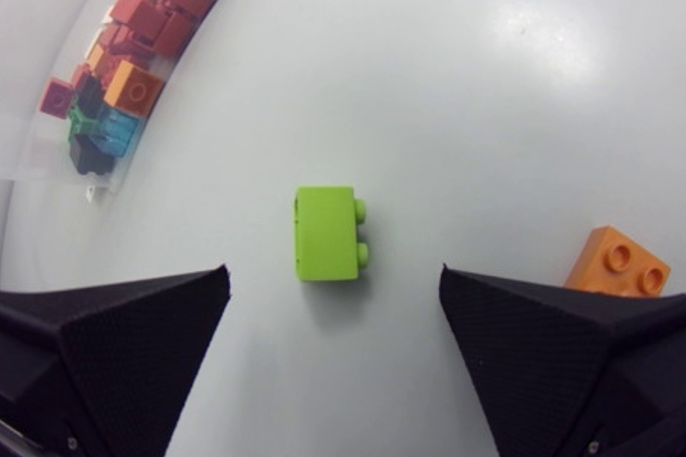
Operator: I'm curious how wide the green brick is. Tell me briefly.
Robot: The green brick has a width of 21 mm.
Operator: What is the longest dimension of the green brick? Use a full sentence.
Robot: The physical length of the green brick comes to roughly 32 mm.
Operator: Tell me the distance from the camera to the green brick. Use a full sentence.
Robot: The estimated depth of the green brick from the camera is 112 mm.
